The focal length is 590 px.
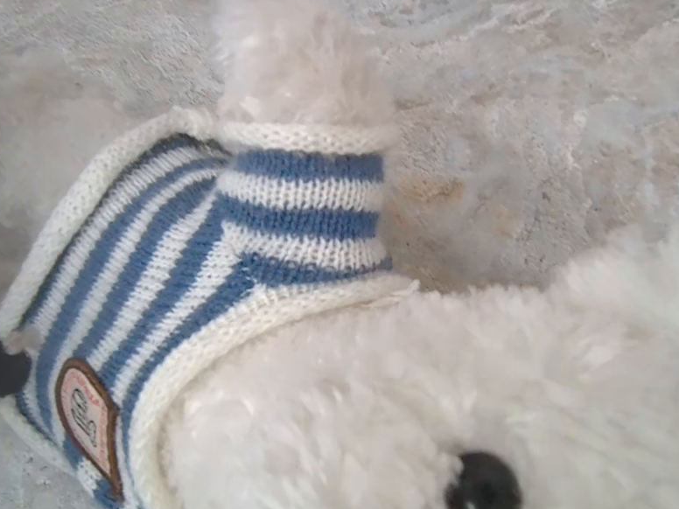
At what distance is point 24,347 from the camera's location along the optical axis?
196mm

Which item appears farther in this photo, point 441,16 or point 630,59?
point 441,16

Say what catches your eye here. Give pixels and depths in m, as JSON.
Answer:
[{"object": "teddy bear", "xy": [615, 415], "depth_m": 0.092}]

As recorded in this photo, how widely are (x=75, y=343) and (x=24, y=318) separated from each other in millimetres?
32

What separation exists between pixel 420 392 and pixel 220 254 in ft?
0.212

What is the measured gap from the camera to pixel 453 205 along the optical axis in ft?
0.981

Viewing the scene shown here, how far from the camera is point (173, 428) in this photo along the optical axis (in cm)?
13.2

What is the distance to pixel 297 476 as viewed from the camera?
0.305 ft

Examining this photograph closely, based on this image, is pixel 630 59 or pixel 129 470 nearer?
pixel 129 470

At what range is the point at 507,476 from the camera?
87 millimetres

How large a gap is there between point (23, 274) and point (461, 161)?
0.211 meters

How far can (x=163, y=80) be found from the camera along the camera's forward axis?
0.367m

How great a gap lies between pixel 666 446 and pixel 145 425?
0.337 ft

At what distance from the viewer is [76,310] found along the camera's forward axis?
0.575ft

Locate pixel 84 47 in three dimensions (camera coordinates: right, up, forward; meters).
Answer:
(-0.169, 0.126, 0.390)

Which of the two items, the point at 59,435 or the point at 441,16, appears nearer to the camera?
the point at 59,435

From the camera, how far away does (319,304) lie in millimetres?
132

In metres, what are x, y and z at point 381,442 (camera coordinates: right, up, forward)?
(0.006, -0.028, 0.093)
